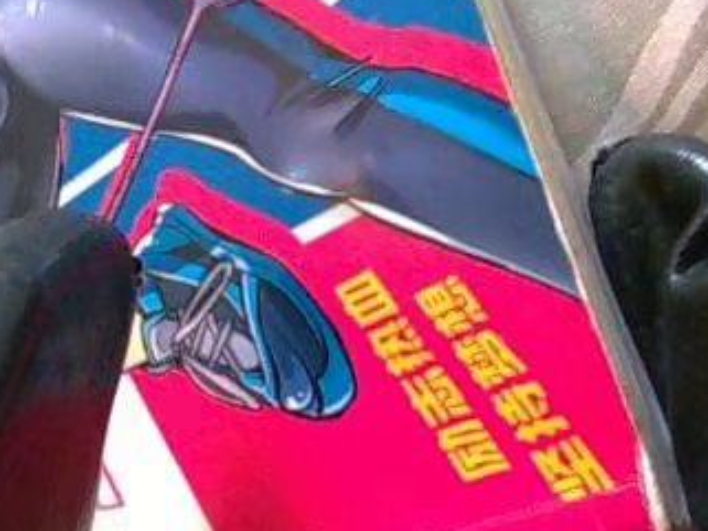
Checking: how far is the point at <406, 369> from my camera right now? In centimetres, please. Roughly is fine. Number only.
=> 10
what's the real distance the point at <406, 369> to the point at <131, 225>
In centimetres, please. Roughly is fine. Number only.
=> 5
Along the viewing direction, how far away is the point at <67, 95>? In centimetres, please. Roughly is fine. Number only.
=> 14
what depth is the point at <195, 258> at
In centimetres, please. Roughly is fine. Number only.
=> 12
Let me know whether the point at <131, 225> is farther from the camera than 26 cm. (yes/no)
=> no
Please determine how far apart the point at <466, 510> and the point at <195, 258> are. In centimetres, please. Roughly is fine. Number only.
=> 5
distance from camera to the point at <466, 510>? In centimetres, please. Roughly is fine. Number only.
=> 9
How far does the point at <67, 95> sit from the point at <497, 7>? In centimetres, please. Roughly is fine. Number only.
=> 7
